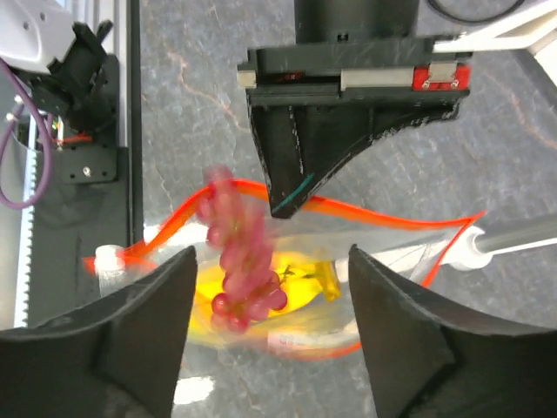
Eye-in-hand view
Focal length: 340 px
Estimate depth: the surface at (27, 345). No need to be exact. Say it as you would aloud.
forty-seven millimetres

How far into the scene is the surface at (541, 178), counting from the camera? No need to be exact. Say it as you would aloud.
five hundred eleven millimetres

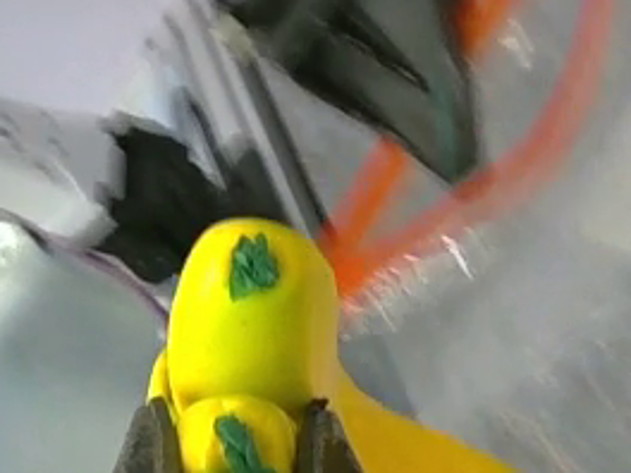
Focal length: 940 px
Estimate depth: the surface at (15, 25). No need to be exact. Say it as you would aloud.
eight hundred thirty-two millimetres

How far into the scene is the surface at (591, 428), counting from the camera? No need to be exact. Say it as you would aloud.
four hundred fifty millimetres

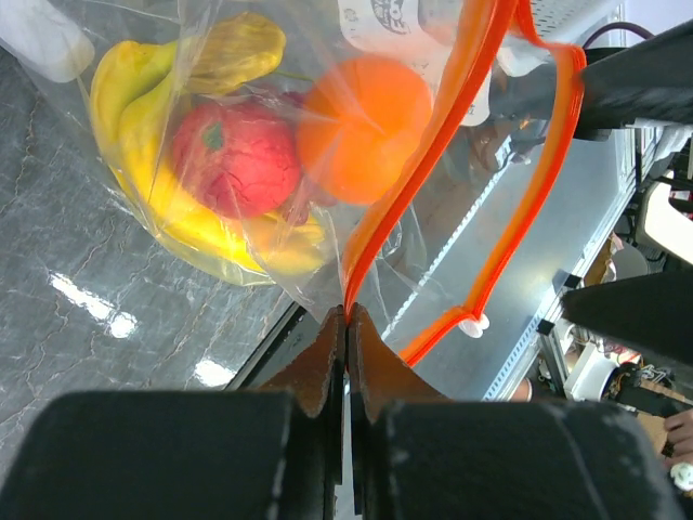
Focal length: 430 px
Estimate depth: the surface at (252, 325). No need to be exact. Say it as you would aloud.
three hundred sixty-nine millimetres

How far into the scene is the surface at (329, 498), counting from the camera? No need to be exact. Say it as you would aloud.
sixty-seven millimetres

